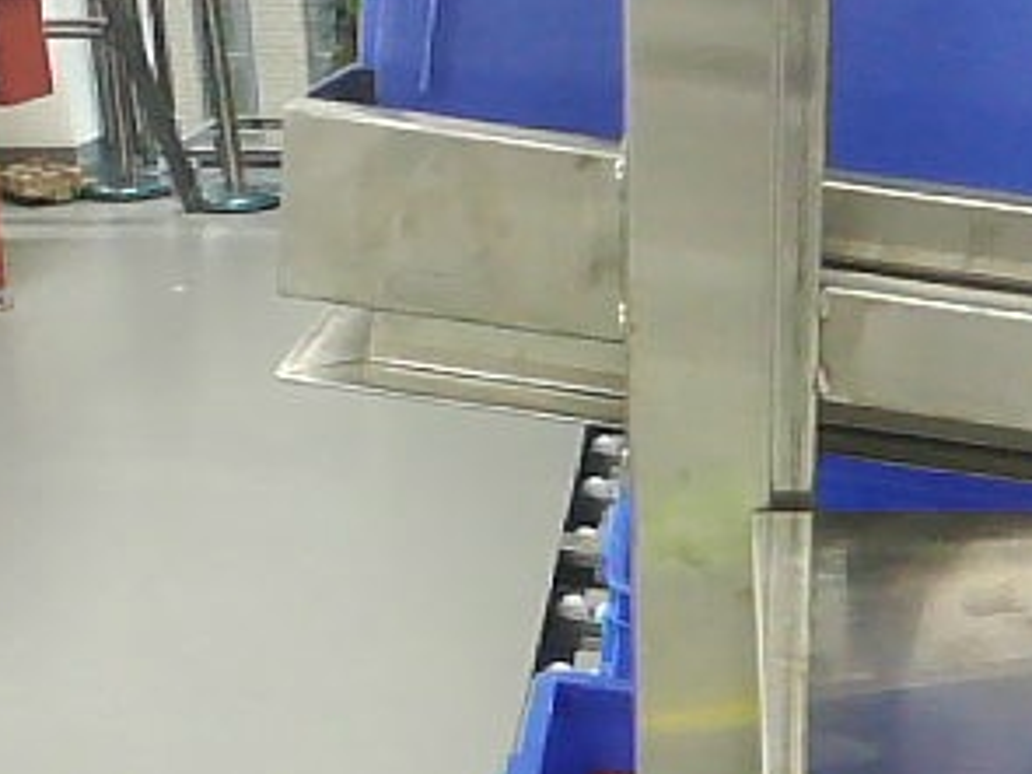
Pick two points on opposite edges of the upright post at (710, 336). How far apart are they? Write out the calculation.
Real size ~ 6.1 cm
Edges: (627, 336), (816, 336)
Size in the image = 816 - 627 = 189 px
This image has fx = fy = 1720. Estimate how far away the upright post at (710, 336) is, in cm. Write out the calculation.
Depth = focal length * real size / size in the image = 1720 * 6.1 / 189 = 55.5 cm
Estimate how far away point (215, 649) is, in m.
2.22
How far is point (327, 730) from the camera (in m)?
2.06
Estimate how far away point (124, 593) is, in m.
2.36
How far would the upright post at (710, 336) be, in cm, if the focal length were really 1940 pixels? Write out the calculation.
Depth = focal length * real size / size in the image = 1940 * 6.1 / 189 = 62.6 cm
